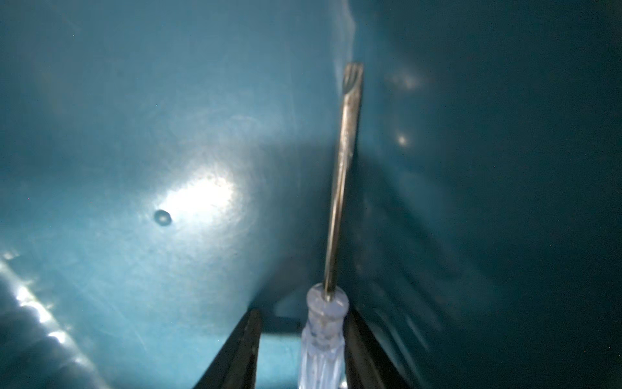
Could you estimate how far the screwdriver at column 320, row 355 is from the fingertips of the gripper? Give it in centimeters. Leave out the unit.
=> 1.3
